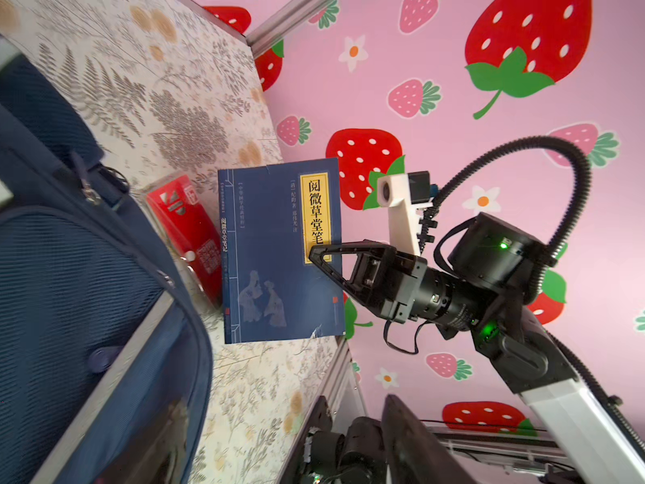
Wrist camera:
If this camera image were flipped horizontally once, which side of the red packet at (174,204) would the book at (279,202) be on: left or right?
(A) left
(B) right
(A) left
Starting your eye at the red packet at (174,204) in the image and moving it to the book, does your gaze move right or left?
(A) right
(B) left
(A) right
